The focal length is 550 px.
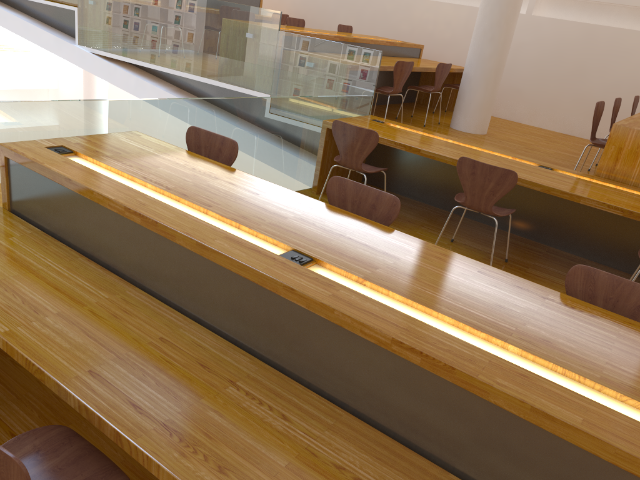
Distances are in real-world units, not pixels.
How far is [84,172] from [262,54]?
3385 mm

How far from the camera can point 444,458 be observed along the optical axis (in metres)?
1.54

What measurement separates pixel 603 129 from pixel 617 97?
16.4 inches

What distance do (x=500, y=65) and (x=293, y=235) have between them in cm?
483

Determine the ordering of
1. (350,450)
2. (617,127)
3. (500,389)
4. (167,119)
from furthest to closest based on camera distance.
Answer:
(617,127) → (167,119) → (350,450) → (500,389)

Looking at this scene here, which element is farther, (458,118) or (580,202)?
(458,118)

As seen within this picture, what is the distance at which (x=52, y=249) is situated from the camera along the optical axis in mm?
2346

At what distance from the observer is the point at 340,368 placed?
1.68m

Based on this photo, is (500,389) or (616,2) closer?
(500,389)

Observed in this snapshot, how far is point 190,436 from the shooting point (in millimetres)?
1494

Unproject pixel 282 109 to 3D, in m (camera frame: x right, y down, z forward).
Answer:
(-0.28, -0.95, 4.05)

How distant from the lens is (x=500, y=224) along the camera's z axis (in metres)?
4.46

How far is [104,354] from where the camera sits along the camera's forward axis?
5.76ft

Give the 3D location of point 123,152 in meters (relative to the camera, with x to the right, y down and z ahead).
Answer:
(-0.96, -0.43, 2.72)

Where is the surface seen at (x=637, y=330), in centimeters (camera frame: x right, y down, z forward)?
(104, 29, 181)

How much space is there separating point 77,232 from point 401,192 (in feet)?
10.2

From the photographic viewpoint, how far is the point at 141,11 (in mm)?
5992

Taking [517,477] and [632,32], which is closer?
[517,477]

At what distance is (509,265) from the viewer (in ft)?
12.4

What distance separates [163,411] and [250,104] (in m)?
2.63

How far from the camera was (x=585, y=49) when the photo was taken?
708 centimetres

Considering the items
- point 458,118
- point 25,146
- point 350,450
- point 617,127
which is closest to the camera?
point 350,450

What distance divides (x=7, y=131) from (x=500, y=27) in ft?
16.3
